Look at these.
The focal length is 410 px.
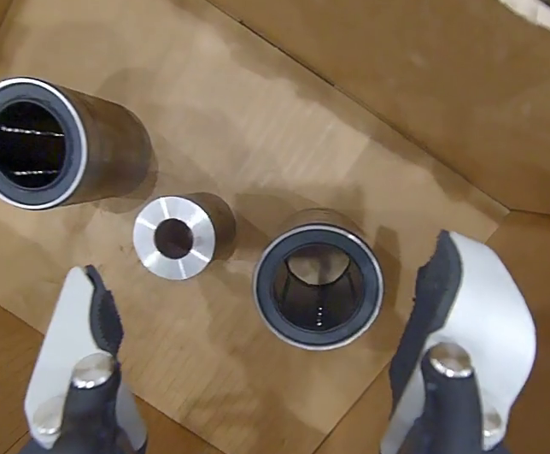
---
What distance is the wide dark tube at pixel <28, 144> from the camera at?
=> 185 mm
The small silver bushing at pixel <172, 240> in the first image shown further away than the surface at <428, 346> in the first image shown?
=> yes
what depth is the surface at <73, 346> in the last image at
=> 91 mm
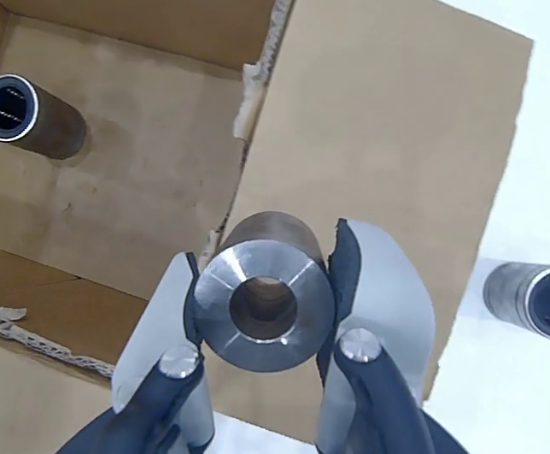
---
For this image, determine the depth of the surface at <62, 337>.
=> 230 mm
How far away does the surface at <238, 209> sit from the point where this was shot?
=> 204 mm
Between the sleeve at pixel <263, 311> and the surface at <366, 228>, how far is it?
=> 37 mm
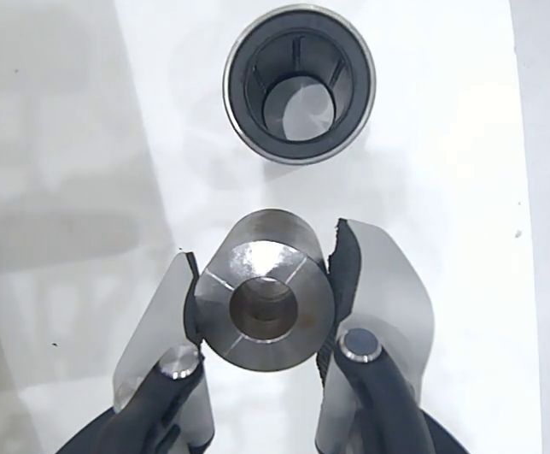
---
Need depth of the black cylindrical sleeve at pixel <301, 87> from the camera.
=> 205 mm
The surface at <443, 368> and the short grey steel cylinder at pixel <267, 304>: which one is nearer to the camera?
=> the short grey steel cylinder at pixel <267, 304>
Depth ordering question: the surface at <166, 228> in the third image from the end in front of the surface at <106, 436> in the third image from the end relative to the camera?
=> no
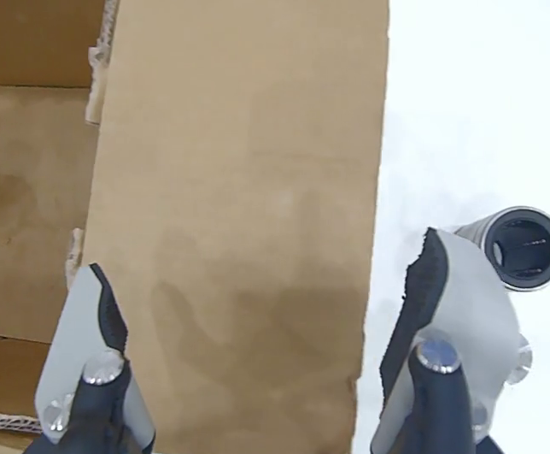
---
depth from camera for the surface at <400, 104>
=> 330 mm
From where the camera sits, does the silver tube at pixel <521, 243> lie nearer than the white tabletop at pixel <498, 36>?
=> yes
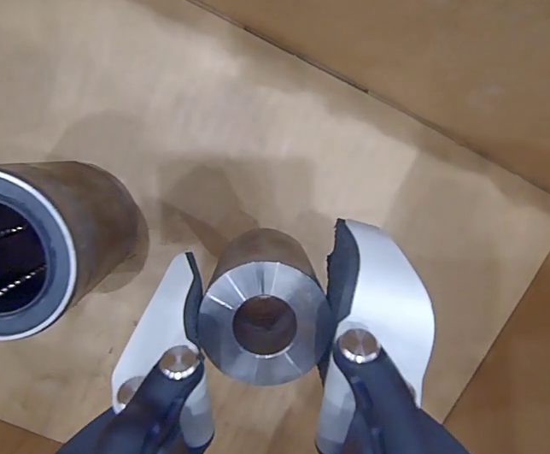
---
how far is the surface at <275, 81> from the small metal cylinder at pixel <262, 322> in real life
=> 108 mm
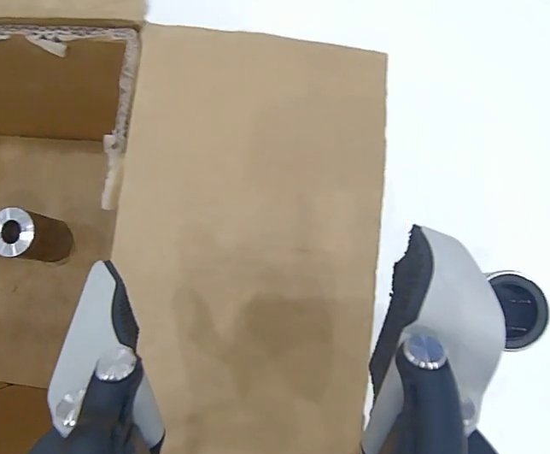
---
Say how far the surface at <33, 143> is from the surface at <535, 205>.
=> 434 mm
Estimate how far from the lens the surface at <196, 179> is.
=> 187 mm
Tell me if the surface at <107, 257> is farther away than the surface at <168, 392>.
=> yes
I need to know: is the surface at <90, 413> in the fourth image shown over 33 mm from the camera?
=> yes
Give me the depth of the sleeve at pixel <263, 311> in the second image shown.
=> 105 mm
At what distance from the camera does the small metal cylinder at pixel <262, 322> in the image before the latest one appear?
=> 107 mm
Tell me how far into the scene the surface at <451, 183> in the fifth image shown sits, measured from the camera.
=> 182 mm
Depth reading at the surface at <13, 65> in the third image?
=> 215 mm
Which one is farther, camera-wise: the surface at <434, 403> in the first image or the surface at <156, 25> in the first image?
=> the surface at <156, 25> in the first image
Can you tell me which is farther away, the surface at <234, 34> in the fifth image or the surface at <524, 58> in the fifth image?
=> the surface at <234, 34> in the fifth image
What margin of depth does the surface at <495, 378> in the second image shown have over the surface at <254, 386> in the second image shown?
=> 134 mm
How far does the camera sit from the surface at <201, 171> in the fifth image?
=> 178 mm
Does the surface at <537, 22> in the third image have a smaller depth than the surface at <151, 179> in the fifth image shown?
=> no
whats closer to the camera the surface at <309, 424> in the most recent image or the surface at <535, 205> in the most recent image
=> the surface at <309, 424> in the most recent image
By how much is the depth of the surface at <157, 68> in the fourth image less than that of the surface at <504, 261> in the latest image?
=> 143 mm
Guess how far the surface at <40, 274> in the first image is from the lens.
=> 244 mm
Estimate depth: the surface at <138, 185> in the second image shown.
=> 368 mm
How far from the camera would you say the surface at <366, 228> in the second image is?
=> 114 mm
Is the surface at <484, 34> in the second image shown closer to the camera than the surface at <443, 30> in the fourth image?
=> yes
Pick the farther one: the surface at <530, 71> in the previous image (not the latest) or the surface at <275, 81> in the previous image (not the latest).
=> the surface at <275, 81> in the previous image (not the latest)
